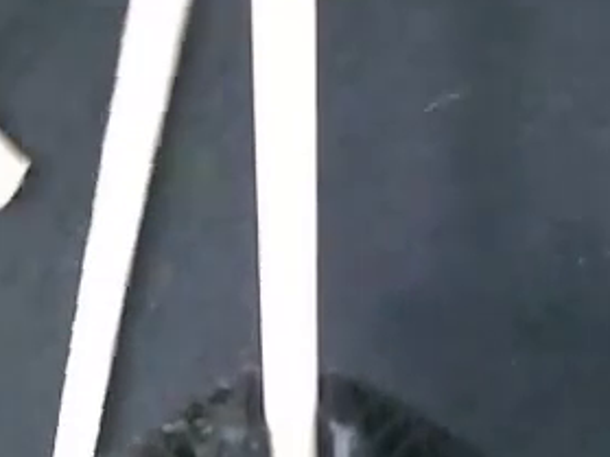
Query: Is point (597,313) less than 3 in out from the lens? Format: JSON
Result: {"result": false}
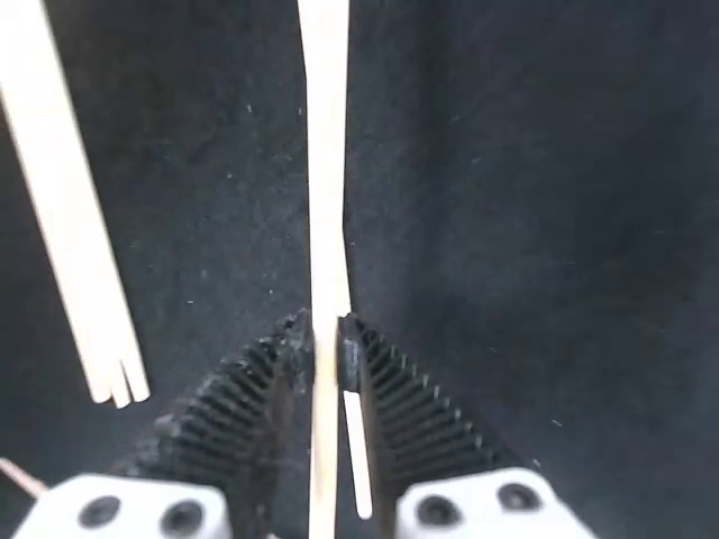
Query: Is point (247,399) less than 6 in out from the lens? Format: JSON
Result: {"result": true}
